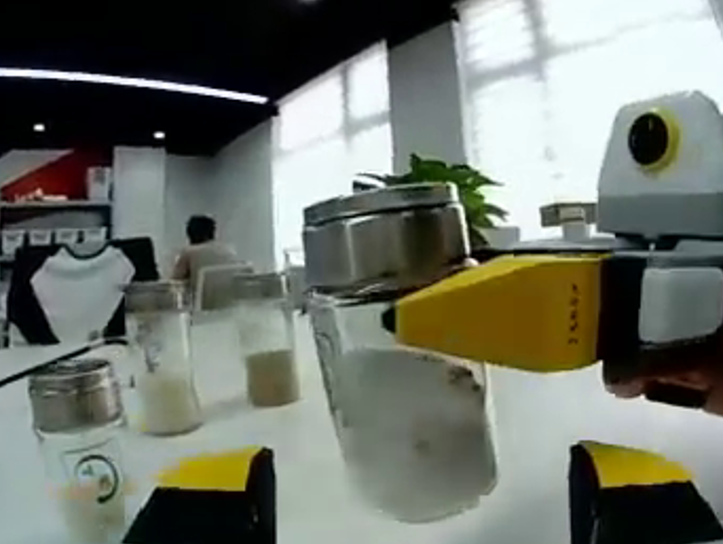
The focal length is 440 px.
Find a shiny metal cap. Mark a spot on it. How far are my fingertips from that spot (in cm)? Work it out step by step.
Where the fingertips would meet: at (417, 426), depth ≈ 12.4 cm
Shiny metal cap: at (400, 236), depth ≈ 10.2 cm
Forward = object depth - fingertip depth = 10.2 - 12.4 = -2.2 cm
Right of the fingertips ≈ -0.3 cm
Down from the fingertips ≈ -5.5 cm
Distance = √(forward² + right² + down²) = √((-2.2)² + (-0.3)² + (-5.5)²) = 5.9 cm
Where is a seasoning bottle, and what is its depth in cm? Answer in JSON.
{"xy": [409, 407], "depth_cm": 10.1}
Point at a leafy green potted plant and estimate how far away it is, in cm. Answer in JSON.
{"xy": [434, 168], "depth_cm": 95.0}
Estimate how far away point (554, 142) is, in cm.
243.9
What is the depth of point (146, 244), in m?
1.009
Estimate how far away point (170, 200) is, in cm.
456.6
